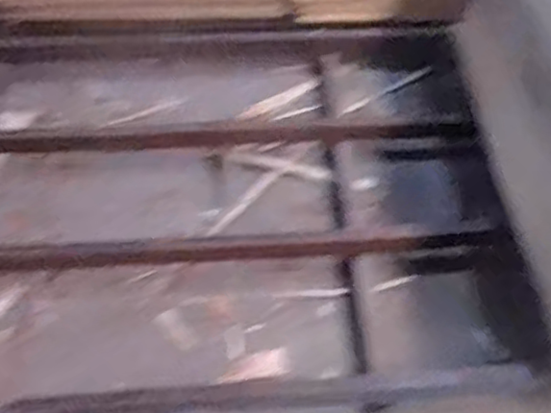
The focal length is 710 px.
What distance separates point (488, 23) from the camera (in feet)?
6.563

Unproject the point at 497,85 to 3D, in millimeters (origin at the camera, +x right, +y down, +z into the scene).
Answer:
(623, -339, 1944)

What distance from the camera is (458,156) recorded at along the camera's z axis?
76.27 inches

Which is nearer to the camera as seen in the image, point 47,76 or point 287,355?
point 287,355

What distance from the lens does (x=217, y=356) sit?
5.083 feet

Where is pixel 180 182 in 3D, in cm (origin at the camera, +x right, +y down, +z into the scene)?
(-23.6, -6.0, 181.7)

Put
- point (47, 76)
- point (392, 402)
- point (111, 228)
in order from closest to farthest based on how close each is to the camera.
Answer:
point (392, 402)
point (111, 228)
point (47, 76)

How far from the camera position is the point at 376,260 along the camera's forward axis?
1.717 m

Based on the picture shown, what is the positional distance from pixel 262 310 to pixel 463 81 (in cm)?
92.7

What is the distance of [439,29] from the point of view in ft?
6.819

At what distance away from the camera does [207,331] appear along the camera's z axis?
1599 millimetres

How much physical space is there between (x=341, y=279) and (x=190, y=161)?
0.514 metres

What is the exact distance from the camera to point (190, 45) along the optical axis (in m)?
2.166

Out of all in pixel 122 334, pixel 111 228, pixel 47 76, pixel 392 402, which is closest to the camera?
pixel 392 402

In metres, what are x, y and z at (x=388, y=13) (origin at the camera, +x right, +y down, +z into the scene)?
(0.347, -0.581, 2.140)

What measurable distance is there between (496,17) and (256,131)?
755mm

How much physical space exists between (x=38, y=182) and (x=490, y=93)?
4.003 feet

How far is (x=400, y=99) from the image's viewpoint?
6.793 ft

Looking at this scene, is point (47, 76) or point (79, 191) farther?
point (47, 76)

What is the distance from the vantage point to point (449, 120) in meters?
2.003

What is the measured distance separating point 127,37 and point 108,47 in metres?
0.067

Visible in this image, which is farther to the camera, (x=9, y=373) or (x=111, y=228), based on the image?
(x=111, y=228)

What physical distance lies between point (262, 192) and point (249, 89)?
1.535 ft
